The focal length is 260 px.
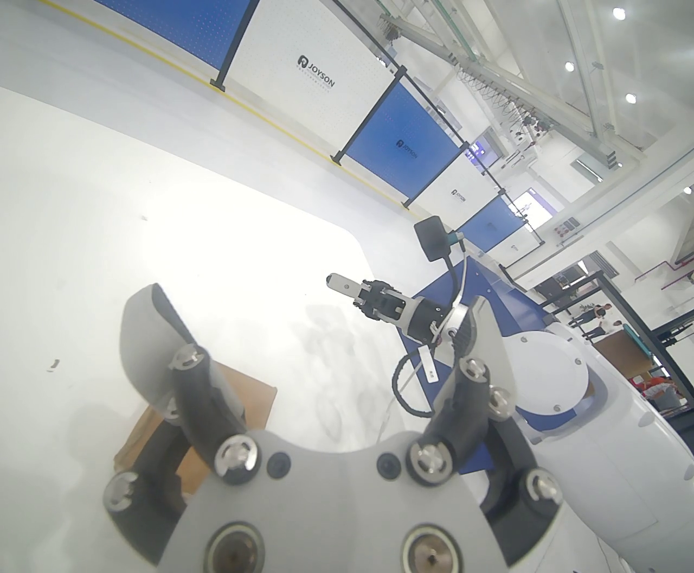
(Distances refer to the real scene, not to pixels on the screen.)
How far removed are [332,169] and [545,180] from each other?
5.276 meters

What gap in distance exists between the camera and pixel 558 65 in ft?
13.280

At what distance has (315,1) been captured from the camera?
2011 mm

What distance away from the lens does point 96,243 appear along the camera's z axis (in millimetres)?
279

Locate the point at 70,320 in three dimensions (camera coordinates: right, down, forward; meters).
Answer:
(-0.246, 0.031, 0.224)

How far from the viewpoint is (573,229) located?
4.869 meters

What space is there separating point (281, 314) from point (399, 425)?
256 millimetres

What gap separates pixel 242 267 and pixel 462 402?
378 millimetres

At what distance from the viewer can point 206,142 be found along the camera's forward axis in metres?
1.779

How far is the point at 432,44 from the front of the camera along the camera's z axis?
4.253 metres

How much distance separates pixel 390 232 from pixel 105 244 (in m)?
3.023

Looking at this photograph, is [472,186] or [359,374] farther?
[472,186]

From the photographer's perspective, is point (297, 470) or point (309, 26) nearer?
point (297, 470)

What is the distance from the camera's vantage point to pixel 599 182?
4.535 m

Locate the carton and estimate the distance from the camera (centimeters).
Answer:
[257,402], 28.6 centimeters

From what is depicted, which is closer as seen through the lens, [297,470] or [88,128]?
[297,470]

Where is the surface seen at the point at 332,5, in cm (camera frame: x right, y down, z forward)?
(-4.4, -244.1, 209.8)

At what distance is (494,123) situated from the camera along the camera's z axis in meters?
5.210
